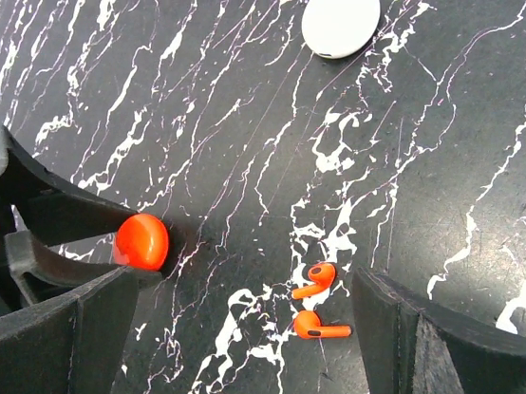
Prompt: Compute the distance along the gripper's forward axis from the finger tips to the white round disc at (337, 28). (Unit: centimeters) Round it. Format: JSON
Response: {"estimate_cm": 16}

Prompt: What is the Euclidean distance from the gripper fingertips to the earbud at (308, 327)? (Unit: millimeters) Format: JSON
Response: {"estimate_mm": 84}

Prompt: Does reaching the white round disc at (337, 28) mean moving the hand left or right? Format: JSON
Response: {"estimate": "right"}

